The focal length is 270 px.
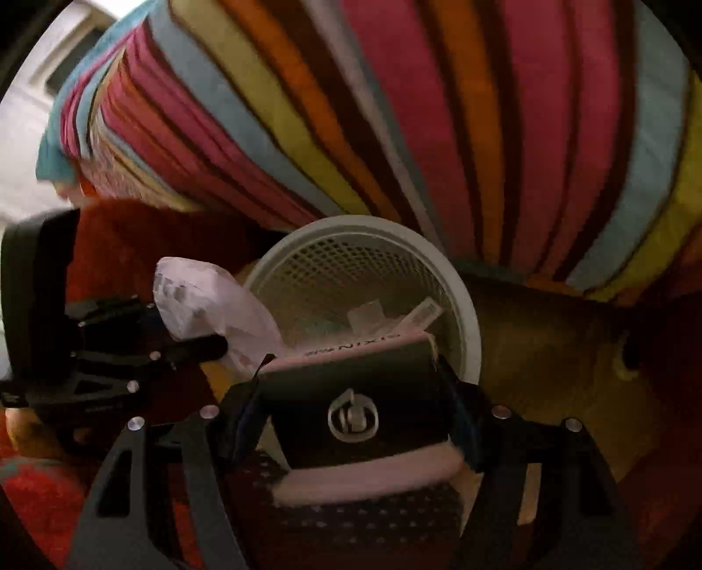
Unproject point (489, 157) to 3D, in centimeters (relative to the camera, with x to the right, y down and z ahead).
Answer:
(7.1, -6.9, 11.2)

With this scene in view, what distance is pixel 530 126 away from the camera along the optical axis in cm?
8.4

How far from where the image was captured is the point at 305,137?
0.506 feet

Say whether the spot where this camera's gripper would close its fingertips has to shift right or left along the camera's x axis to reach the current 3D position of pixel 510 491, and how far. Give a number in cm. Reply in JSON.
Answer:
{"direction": "right", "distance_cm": 3.7}

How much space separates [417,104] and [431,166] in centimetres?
4.2

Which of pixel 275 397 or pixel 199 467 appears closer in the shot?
pixel 199 467

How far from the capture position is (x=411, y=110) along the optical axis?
109mm

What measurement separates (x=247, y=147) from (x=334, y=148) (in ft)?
0.266

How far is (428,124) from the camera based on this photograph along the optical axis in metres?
0.112

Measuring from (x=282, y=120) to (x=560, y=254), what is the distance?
211 mm

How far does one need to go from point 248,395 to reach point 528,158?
162 mm

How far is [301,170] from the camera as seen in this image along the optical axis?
193 millimetres

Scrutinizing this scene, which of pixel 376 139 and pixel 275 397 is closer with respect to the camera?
pixel 275 397

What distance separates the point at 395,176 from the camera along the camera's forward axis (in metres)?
0.162

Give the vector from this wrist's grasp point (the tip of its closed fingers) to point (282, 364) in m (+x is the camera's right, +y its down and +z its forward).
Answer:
(-0.027, -0.009, -0.033)

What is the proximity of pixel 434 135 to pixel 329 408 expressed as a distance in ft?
0.443

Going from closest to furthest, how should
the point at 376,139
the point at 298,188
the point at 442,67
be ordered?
the point at 442,67 < the point at 376,139 < the point at 298,188

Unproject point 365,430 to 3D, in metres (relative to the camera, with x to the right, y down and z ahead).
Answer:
(0.005, 0.050, 0.089)

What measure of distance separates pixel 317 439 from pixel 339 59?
164 millimetres

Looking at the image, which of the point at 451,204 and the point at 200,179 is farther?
the point at 200,179

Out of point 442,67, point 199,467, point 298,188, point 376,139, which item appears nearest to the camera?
point 199,467

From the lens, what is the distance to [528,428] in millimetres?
65

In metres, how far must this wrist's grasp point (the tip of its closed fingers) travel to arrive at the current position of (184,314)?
0.098

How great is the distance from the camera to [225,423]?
0.241 feet

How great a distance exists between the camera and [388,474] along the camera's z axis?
0.276 feet

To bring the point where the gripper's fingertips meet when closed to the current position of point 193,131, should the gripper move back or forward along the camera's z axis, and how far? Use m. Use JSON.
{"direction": "forward", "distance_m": 0.049}

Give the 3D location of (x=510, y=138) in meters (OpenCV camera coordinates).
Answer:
(0.075, -0.072, 0.095)
